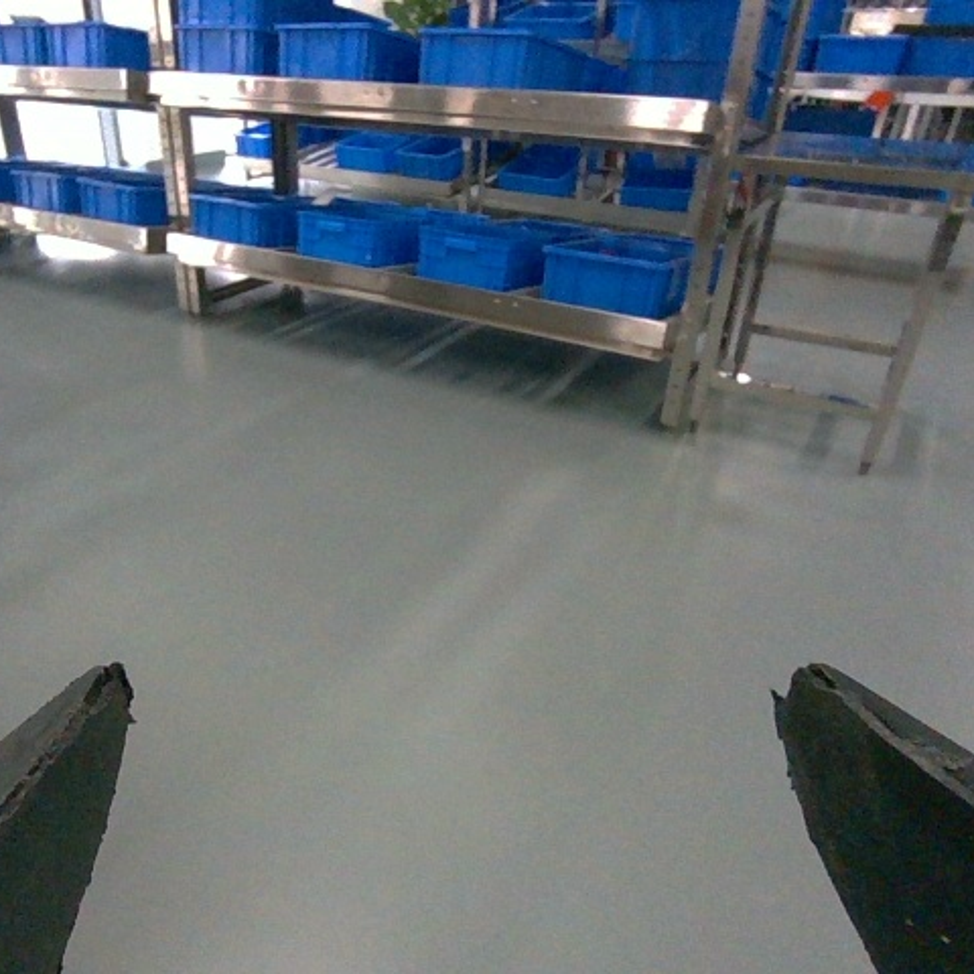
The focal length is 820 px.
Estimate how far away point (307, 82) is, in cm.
243.4
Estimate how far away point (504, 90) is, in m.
2.14
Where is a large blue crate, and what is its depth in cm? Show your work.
Location: (630, 274)
Edges: (546, 261), (684, 284)
Apparent size = sqrt((684 - 546)**2 + (284 - 261)**2) = 140 px
Actual size ~ 39.0 cm
Distance from the camera = focal length * actual size / apparent size = 820 * 39.0 / 140 = 228.4 cm
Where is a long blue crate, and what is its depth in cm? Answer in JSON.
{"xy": [80, 45], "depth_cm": 289.2}
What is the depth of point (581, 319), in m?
2.29
